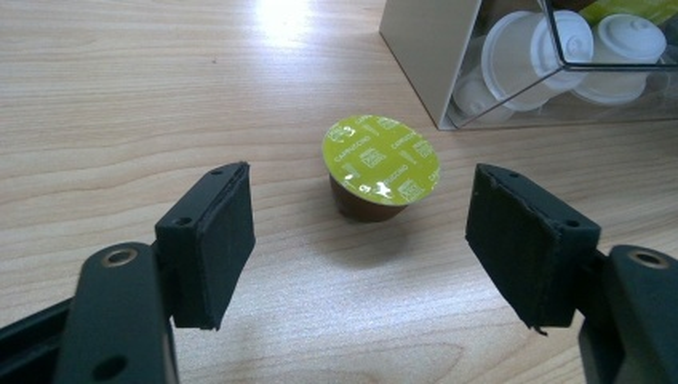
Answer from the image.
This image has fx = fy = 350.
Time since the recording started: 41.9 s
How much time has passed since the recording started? 41.9 seconds have passed since the recording started.
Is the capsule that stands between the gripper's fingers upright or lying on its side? It is upright.
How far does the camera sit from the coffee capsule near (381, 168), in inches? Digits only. 5.8
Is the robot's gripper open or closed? The gripper is open.
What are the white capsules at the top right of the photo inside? They are inside a container with clear sides.
